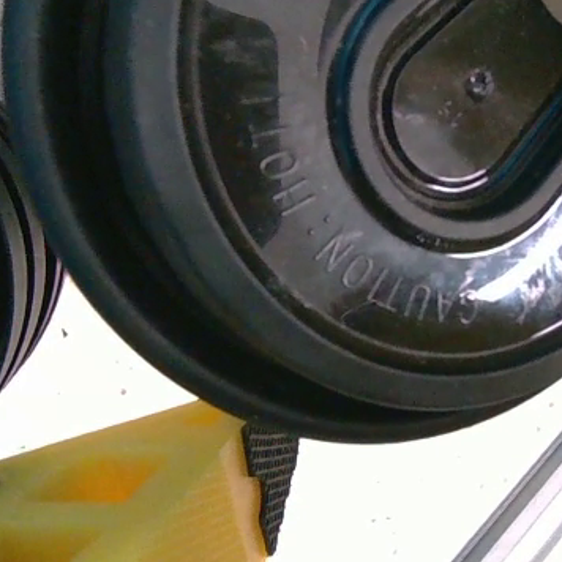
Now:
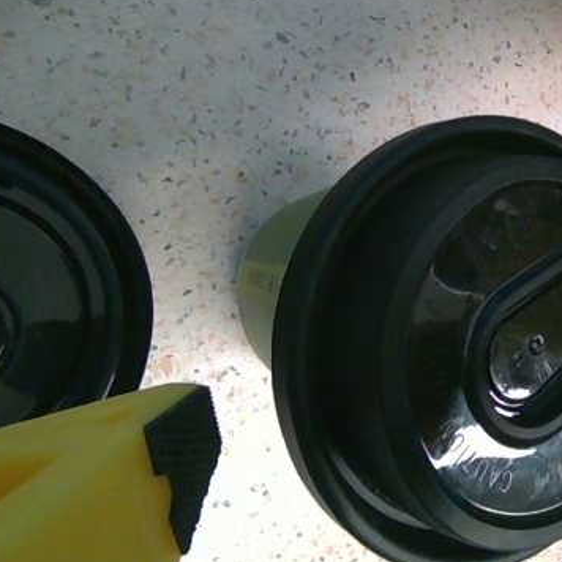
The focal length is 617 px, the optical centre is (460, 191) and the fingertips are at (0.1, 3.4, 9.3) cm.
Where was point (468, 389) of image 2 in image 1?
[355, 182]
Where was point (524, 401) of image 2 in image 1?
[480, 180]
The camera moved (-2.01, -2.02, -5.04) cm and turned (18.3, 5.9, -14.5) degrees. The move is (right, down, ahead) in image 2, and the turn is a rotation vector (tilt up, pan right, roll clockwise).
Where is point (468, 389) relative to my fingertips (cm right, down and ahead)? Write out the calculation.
Match in image 1: (355, 182)
Lens distortion: small
With the camera's turn undone = (355, 182) rotated by (-18.3, -5.9, 14.5) degrees = (263, 348)
Disparity in x = 263 − 468 = -205 px
Pixels from centre = 263 − 460 = -197 px
Depth = (focal length × move right − pixels from centre × move ahead) / disparity = (617 × (-2.01) − (-197) × (-5.04)) / (-205) = (-1240.17 − 992.88) / (-205) = -2233.05 / (-205) = 10.9 cm
Right of the camera = (x − centre x) × depth / focal length = (468 − 460) × 10.9 / 617 = 0.1 cm
Down from the camera = (y − centre y) × depth / focal length = (389 − 191) × 10.9 / 617 = 3.5 cm
From the fingertips = (right, down, depth) − fingertips = (0.1, 3.5, 10.9) − (0.1, 3.4, 9.3) = (0.0, 0.1, 1.6) cm
Between the fingers? maybe
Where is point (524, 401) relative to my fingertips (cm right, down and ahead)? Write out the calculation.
Match in image 1: (480, 180)
Lens distortion: small
With the camera's turn undone = (480, 180) rotated by (-18.3, -5.9, 14.5) degrees = (392, 378)
Disparity in x = 392 − 524 = -132 px
Pixels from centre = 392 − 460 = -68 px
Depth = (focal length × move right − pixels from centre × move ahead) / disparity = (617 × (-2.01) − (-68) × (-5.04)) / (-132) = (-1240.17 − 342.72) / (-132) = -1582.89 / (-132) = 12.0 cm
Right of the camera = (x − centre x) × depth / focal length = (524 − 460) × 12.0 / 617 = 1.2 cm
Down from the camera = (y − centre y) × depth / focal length = (401 − 191) × 12.0 / 617 = 4.1 cm
From the fingertips = (right, down, depth) − fingertips = (1.2, 4.1, 12.0) − (0.1, 3.4, 9.3) = (1.1, 0.7, 2.7) cm
Between the fingers? no
